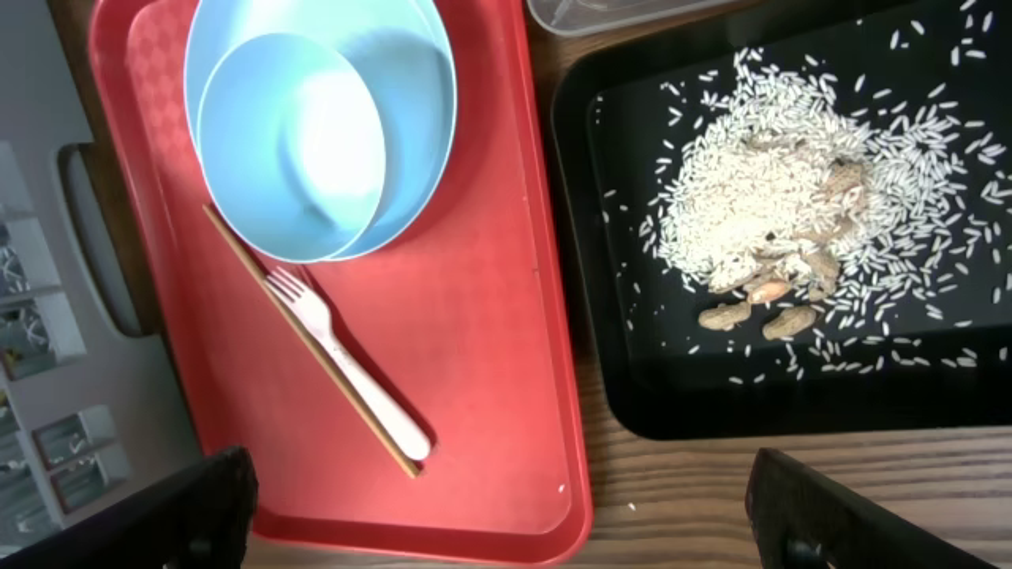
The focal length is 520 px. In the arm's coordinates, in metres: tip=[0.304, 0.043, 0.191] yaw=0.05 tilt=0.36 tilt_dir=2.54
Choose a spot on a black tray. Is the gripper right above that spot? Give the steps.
Black tray: at (672, 395)
Spot straight below the gripper: (604, 278)
Error right in the picture ~ 0.039 m
Error up in the picture ~ -0.066 m
Picture right, in the arm's axes = (cos(yaw), sin(yaw)) = (cos(0.05), sin(0.05)) = (0.999, 0.050)
Picture up, in the arm's axes = (-sin(yaw), cos(yaw)) = (-0.050, 0.999)
Move = error right * picture right + error up * picture up = 0.039 * (0.999, 0.050) + (-0.066) * (-0.050, 0.999) = (0.042, -0.064) m
Target = tip + move = (0.304, 0.043) + (0.042, -0.064) = (0.346, -0.021) m
Distance to move = sqrt(0.042**2 + (-0.064)**2) = 0.077 m
Lined up (within 0.02 m)? 0.077 >= 0.02, so no
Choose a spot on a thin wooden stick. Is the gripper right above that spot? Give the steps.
Thin wooden stick: at (250, 266)
Spot straight below the gripper: (604, 278)
Error right in the picture ~ -0.240 m
Error up in the picture ~ -0.009 m (measured parallel to the ground, though from here the point appears above the landing spot)
Picture right, in the arm's axes = (cos(yaw), sin(yaw)) = (cos(0.05), sin(0.05)) = (0.999, 0.050)
Picture up, in the arm's axes = (-sin(yaw), cos(yaw)) = (-0.050, 0.999)
Move = error right * picture right + error up * picture up = -0.240 * (0.999, 0.050) + (-0.009) * (-0.050, 0.999) = (-0.239, -0.021) m
Target = tip + move = (0.304, 0.043) + (-0.239, -0.021) = (0.065, 0.022) m
Distance to move = sqrt((-0.239)**2 + (-0.021)**2) = 0.240 m
Lined up (within 0.02 m)? 0.240 >= 0.02, so no
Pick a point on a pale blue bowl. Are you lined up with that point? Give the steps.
Pale blue bowl: at (290, 128)
Spot straight below the gripper: (604, 278)
Error right in the picture ~ -0.199 m
Error up in the picture ~ 0.081 m
Picture right, in the arm's axes = (cos(yaw), sin(yaw)) = (cos(0.05), sin(0.05)) = (0.999, 0.050)
Picture up, in the arm's axes = (-sin(yaw), cos(yaw)) = (-0.050, 0.999)
Move = error right * picture right + error up * picture up = -0.199 * (0.999, 0.050) + 0.081 * (-0.050, 0.999) = (-0.203, 0.071) m
Target = tip + move = (0.304, 0.043) + (-0.203, 0.071) = (0.101, 0.114) m
Distance to move = sqrt((-0.203)**2 + 0.071**2) = 0.215 m
Lined up (within 0.02 m)? 0.215 >= 0.02, so no
